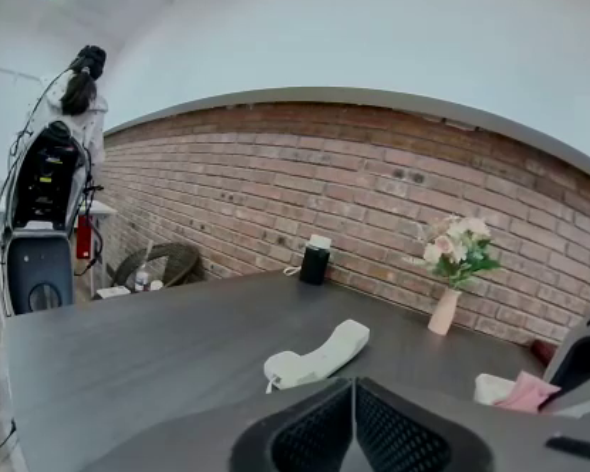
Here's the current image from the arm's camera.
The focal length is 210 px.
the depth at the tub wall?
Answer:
I can't spot any tub wall.
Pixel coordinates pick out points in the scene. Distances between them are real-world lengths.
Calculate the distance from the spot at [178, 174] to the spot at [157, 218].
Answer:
roughly 34.6 centimetres
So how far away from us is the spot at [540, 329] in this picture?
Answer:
Close to 37.6 centimetres.
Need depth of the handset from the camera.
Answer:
Around 27.9 centimetres.
